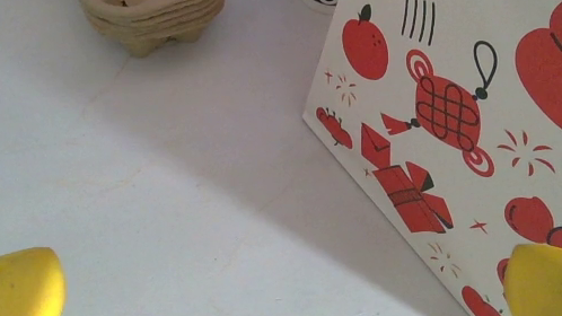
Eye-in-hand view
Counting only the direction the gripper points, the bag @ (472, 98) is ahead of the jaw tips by 10 cm.
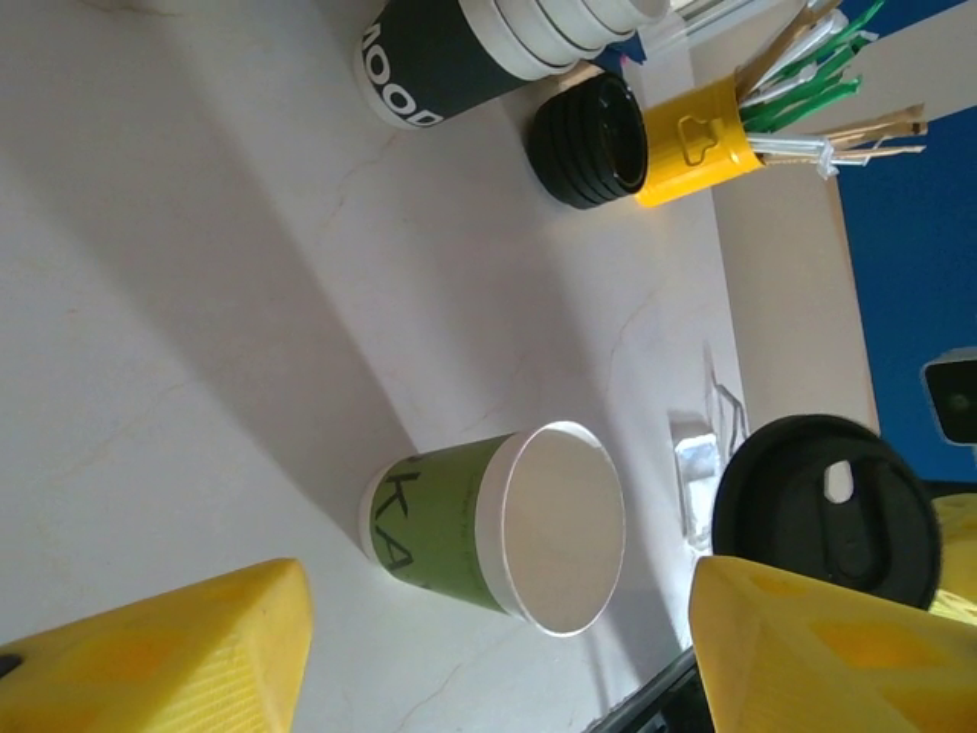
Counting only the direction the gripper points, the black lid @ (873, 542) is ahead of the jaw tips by 9 cm.
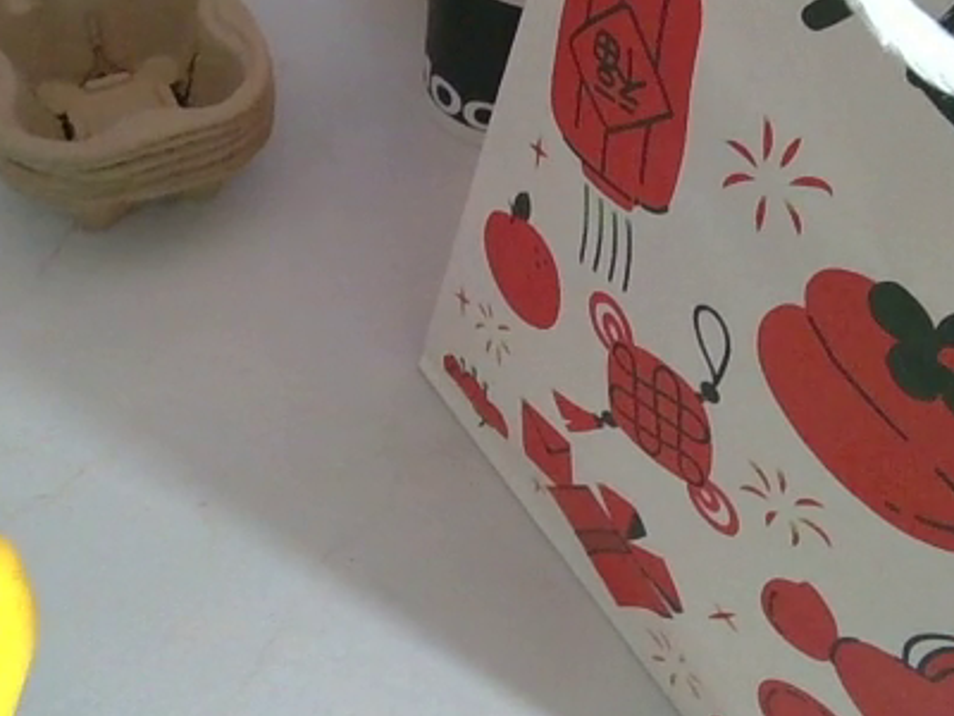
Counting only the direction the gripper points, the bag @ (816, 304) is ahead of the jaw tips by 8 cm.
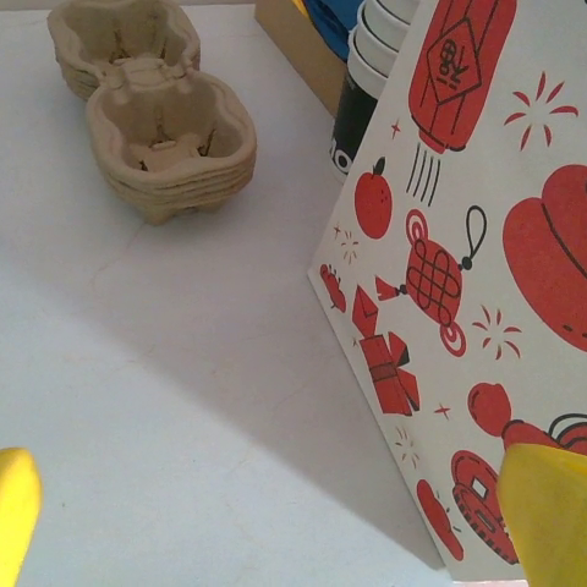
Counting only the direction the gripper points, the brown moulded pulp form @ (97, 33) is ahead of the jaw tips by 37 cm.
